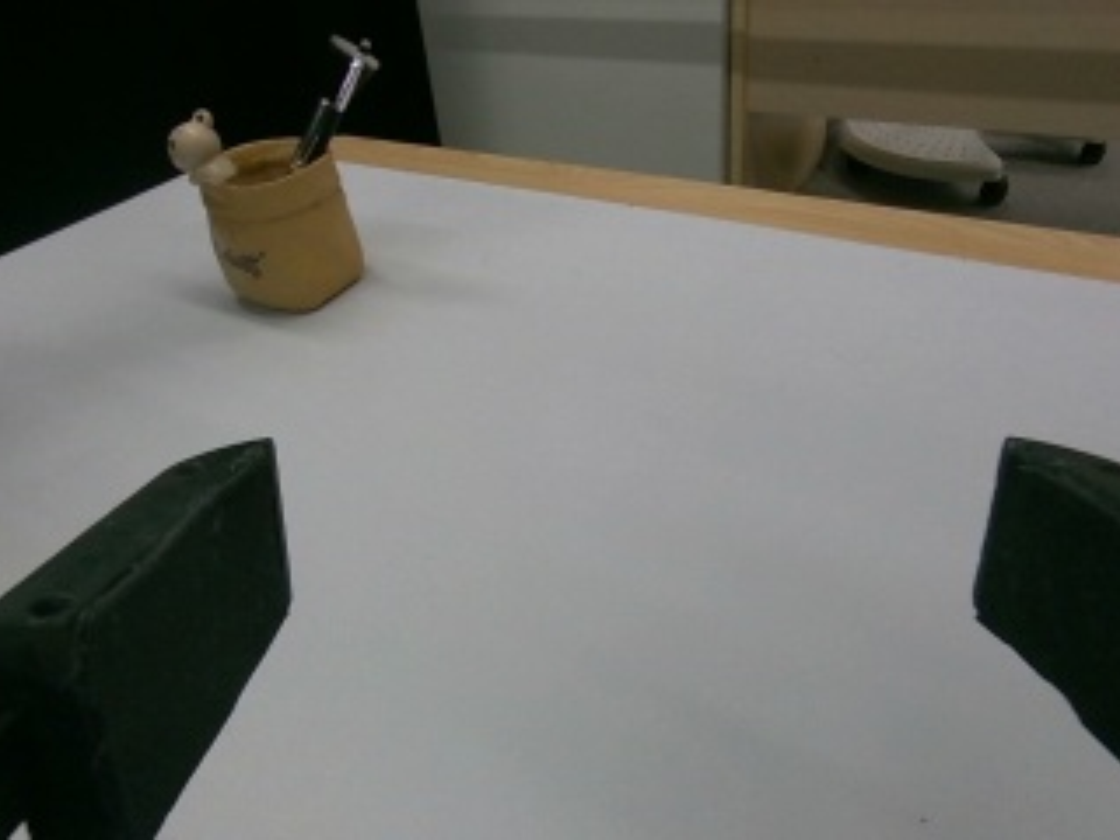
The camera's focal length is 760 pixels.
Prompt: Estimate depth: the small tan cup. Measure in centimeters. Answer in a sentence.
Response: The camera is 41.1 cm from the small tan cup.

Prompt: Looking at the picture, what's the actual width of the small tan cup? Measure in centimeters. Tell me briefly.
Response: Maybe 7.5 cm.

